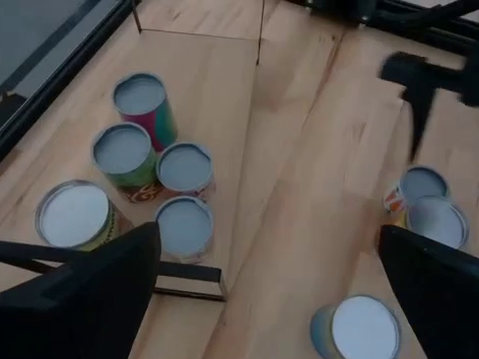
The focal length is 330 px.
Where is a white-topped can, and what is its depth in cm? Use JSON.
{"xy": [354, 325], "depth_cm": 31.4}
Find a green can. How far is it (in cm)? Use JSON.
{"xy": [125, 158], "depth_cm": 34.8}
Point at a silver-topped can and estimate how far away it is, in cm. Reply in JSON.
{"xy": [183, 167], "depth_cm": 37.5}
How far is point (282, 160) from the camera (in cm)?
49.5
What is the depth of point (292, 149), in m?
0.504
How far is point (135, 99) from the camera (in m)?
0.379
